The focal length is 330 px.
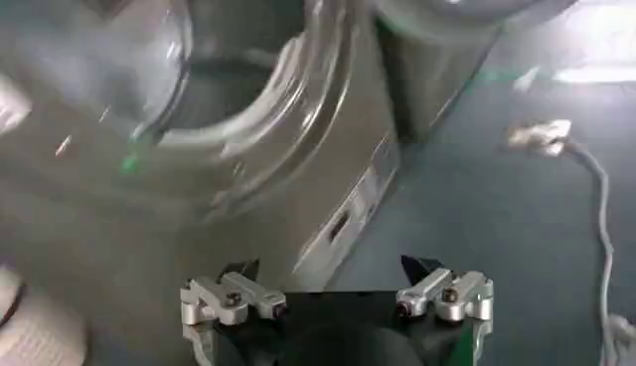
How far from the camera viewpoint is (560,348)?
45.8 cm

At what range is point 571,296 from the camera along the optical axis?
1.654 feet
